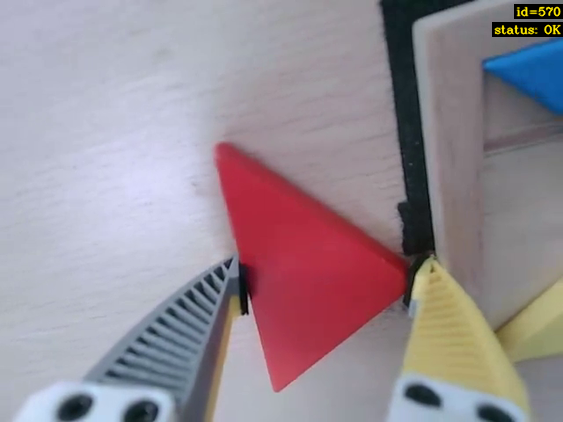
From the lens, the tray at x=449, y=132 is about 90 mm away.
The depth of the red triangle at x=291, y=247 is 111 mm.
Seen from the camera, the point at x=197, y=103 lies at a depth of 90 mm.
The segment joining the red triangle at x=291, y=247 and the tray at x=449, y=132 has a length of 49 mm.
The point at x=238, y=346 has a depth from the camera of 139 mm.
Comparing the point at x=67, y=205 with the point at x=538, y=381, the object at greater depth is the point at x=538, y=381.
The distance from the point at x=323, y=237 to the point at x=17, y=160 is 80 mm.
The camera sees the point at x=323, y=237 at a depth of 108 mm.
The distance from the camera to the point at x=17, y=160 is 100 mm.
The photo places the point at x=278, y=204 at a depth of 103 mm.
